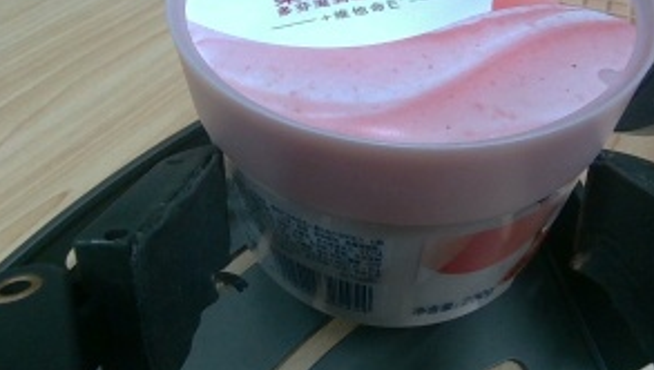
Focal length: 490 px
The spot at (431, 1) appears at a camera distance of 8.1 cm.
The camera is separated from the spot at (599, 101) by 6.7 cm.
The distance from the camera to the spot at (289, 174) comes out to 7.5 cm.
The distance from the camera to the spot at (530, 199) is 7.5 cm.
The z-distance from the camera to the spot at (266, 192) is 8.4 cm.
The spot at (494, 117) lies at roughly 6.5 cm from the camera.
